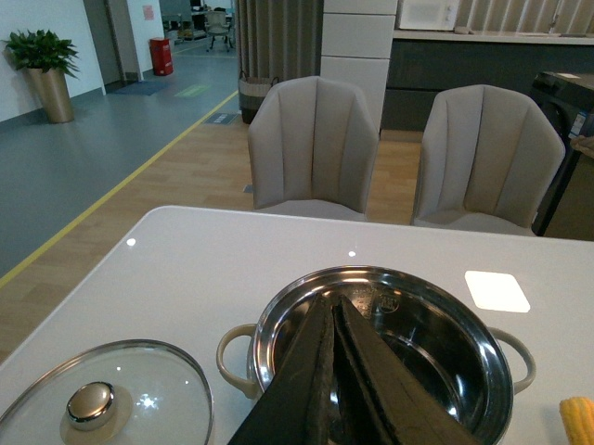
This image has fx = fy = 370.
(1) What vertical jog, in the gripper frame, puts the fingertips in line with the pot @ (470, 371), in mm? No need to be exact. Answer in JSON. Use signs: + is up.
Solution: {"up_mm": -244}
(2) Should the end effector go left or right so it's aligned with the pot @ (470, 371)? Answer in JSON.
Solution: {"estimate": "right"}
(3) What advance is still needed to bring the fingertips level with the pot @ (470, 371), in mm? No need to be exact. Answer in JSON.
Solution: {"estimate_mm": 173}
